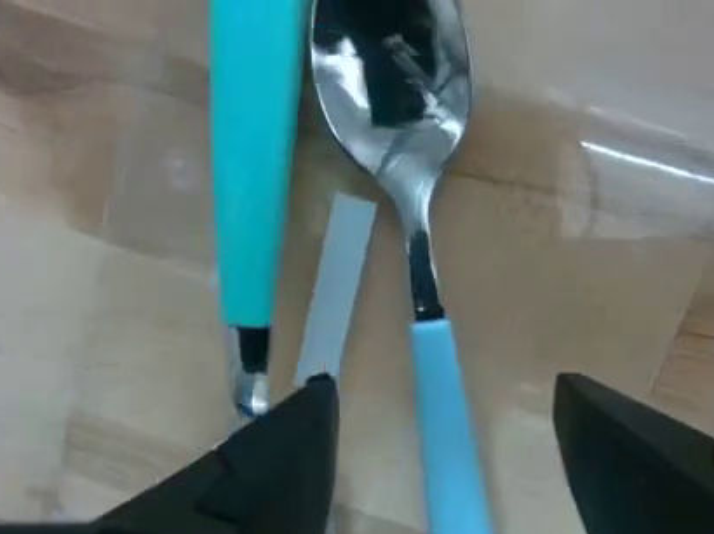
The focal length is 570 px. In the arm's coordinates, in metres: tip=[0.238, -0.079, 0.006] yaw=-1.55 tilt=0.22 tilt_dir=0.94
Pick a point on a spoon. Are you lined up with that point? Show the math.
Spoon: pixel (387, 46)
Where the gripper would land: (465, 385)
Gap right in the image ≈ -0.016 m
Gap up in the image ≈ 0.066 m
Image right, in the arm's axes = (cos(yaw), sin(yaw)) = (cos(-1.55), sin(-1.55)) = (0.021, -1.000)
Image up, in the arm's axes = (-sin(yaw), cos(yaw)) = (1.000, 0.021)
Move = gap right · image right + gap up · image up = -0.016 · (0.021, -1.000) + 0.066 · (1.000, 0.021) = (0.066, 0.017) m
Goal = tip + move = (0.238, -0.079) + (0.066, 0.017) = (0.304, -0.062) m
Distance to move = √(0.066² + 0.017²) = 0.068 m
Lined up (within 0.02 m)? 0.068 ≥ 0.02, so no
